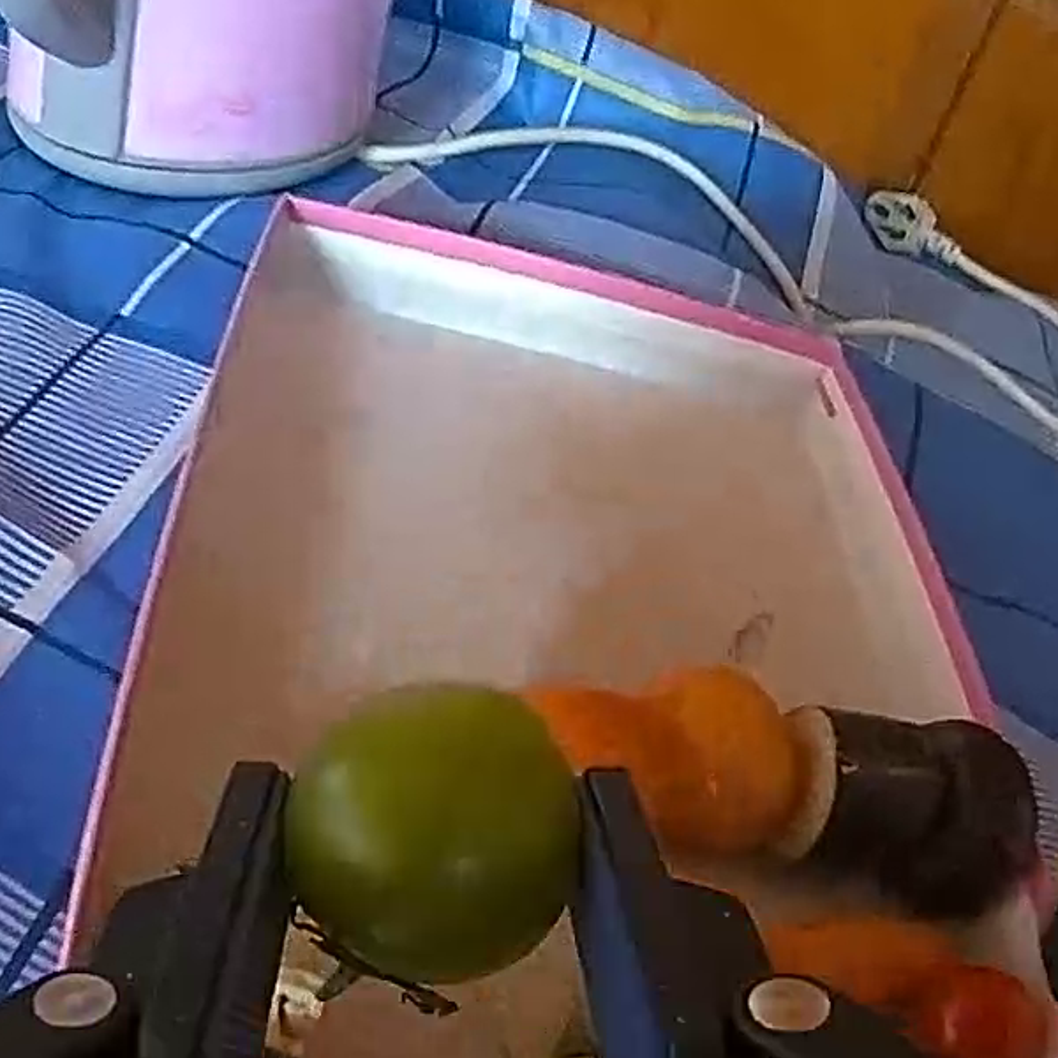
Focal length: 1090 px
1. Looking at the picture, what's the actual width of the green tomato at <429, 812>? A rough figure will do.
3 centimetres
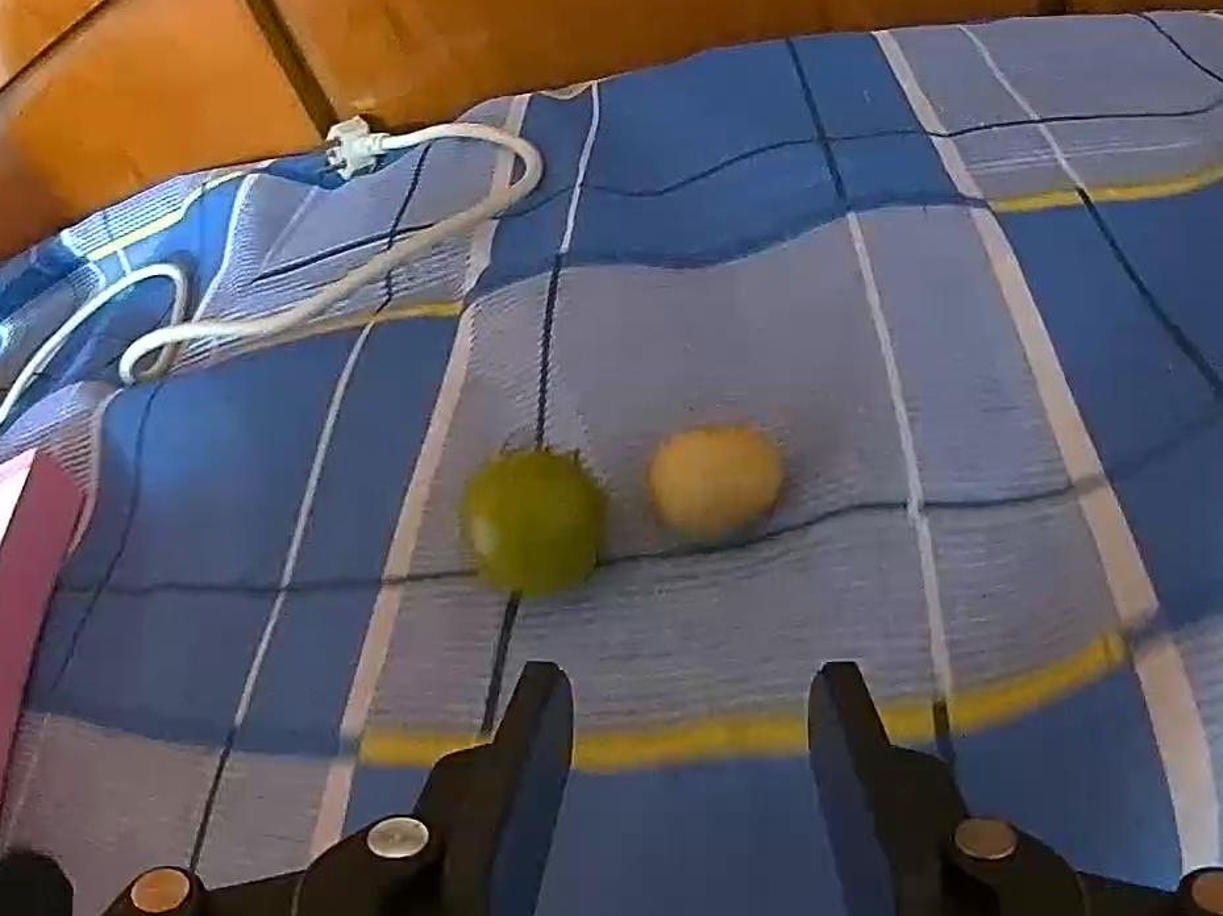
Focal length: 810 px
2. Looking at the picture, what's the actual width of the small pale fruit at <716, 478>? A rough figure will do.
3 centimetres
